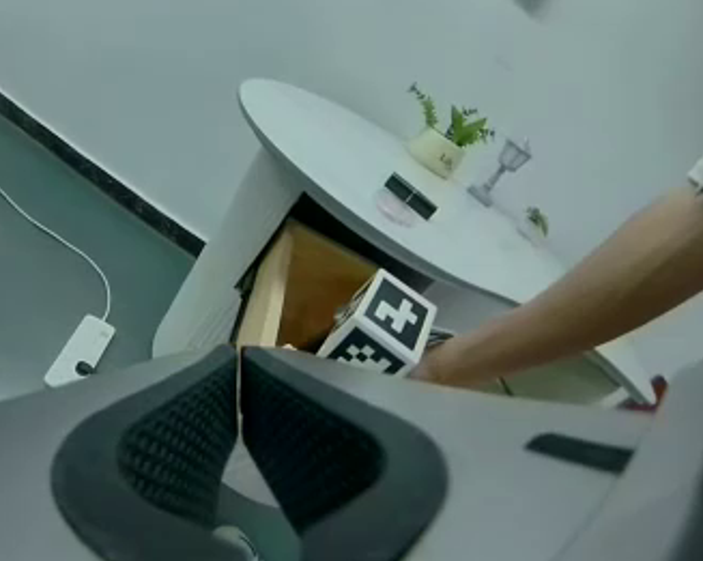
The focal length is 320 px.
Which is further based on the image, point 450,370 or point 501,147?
point 501,147

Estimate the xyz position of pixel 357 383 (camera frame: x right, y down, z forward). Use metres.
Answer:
(0.002, 0.029, 0.095)

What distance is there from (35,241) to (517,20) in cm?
153.1

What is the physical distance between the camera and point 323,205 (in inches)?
12.66

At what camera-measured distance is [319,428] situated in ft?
0.279

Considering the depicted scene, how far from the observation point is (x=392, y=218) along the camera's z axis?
357 mm

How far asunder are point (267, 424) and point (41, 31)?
146.3 cm

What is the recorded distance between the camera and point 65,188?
85.0 cm

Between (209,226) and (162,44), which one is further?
(209,226)

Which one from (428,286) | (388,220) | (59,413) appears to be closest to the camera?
(59,413)

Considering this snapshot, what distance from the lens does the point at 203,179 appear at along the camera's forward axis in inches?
37.07

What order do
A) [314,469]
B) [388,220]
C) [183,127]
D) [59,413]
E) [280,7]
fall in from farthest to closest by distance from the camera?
[183,127] > [280,7] > [388,220] > [314,469] > [59,413]

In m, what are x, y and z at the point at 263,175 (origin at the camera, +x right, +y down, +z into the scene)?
(-0.132, -0.161, 0.472)

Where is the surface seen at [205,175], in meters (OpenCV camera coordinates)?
(-0.462, -0.330, 0.932)

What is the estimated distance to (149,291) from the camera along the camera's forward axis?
0.914 m

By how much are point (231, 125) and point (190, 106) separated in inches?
5.89

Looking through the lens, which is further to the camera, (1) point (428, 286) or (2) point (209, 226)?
(2) point (209, 226)

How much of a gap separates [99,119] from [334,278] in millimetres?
1018

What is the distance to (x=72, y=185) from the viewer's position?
0.875 meters

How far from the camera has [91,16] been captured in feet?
1.885

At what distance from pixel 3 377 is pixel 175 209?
2.482ft

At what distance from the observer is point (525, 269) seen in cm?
63.0

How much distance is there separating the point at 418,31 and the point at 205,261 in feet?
2.507
